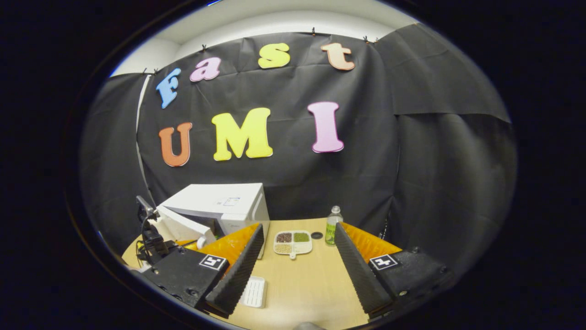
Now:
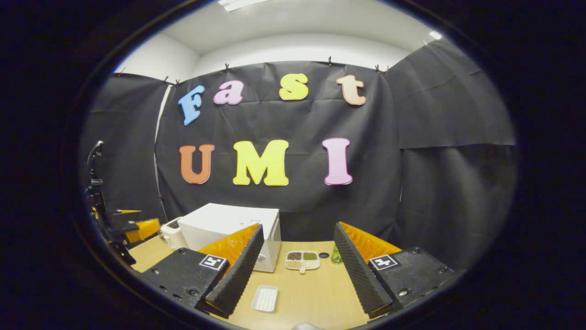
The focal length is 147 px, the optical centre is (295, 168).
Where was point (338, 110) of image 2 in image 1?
[323, 75]
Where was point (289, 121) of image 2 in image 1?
[270, 89]
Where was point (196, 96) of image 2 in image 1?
[173, 78]
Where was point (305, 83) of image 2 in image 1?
[286, 51]
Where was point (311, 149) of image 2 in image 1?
[296, 114]
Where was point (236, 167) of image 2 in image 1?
[215, 142]
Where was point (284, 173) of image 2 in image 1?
[267, 142]
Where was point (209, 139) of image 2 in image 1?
[187, 117]
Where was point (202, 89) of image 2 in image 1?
[179, 71]
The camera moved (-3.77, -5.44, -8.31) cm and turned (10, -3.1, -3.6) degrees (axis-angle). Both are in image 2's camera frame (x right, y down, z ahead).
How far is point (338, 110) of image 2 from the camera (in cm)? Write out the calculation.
Match in image 1: (323, 75)
Lens distortion: too large to triangulate
Estimated depth ≈ 83.4 cm
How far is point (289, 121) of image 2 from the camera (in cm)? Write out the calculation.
Match in image 1: (270, 89)
Lens distortion: too large to triangulate
Estimated depth ≈ 87.3 cm
